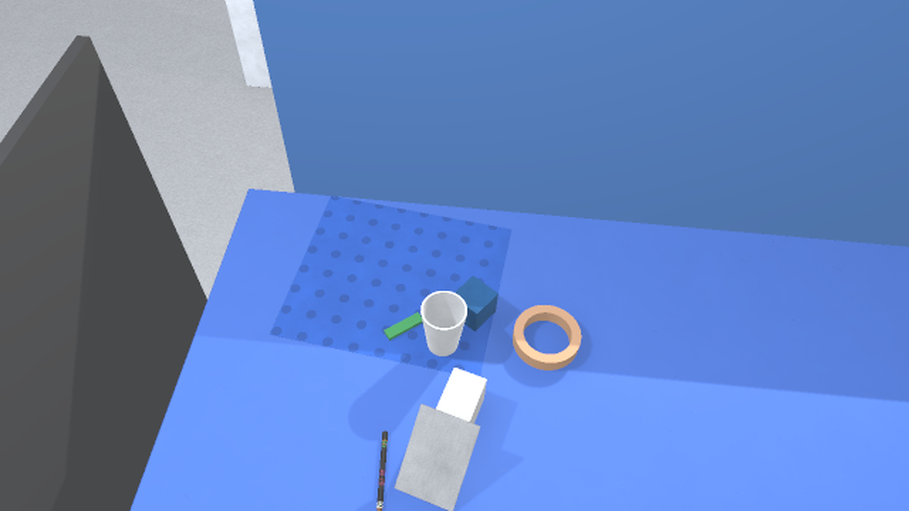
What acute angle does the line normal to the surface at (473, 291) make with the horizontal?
90°
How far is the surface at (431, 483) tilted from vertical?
49°
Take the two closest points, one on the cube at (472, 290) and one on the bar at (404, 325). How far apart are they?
1.8 in
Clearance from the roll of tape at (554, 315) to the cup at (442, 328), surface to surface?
3.3 in
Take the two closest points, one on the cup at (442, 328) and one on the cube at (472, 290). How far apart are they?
0.8 in
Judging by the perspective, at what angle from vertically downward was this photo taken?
38°
